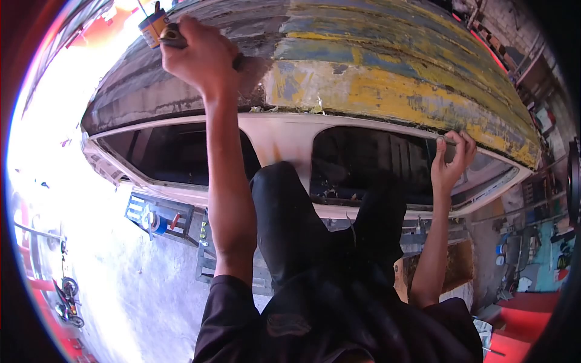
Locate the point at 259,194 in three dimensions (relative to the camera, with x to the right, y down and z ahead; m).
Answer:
(-0.084, 0.020, 0.424)

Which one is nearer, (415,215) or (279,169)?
(279,169)

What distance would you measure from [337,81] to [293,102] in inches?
3.24

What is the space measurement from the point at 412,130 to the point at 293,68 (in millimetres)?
235

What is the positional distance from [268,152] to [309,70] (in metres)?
0.222

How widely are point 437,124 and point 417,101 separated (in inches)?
2.61

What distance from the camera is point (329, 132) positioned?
97.2 cm

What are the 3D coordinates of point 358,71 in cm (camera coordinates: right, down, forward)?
(10.3, -18.4, 25.1)

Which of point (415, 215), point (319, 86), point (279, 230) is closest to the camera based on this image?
point (319, 86)

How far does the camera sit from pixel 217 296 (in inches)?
8.54

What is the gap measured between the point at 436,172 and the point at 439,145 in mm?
54

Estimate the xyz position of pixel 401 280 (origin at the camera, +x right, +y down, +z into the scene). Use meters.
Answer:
(0.458, 0.414, 0.638)

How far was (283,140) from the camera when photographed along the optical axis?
38.5 cm

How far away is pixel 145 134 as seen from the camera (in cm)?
99.6

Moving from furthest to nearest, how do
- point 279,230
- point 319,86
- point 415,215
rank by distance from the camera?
1. point 415,215
2. point 279,230
3. point 319,86

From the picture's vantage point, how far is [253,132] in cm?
36.8

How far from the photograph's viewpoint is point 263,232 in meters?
0.418

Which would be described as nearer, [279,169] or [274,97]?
[274,97]

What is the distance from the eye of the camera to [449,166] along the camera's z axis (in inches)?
10.69

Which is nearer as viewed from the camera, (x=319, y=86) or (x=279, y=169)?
(x=319, y=86)

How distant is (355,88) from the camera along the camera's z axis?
0.267 m

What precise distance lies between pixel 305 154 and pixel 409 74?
284 millimetres

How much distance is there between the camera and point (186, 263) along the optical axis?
6.354ft
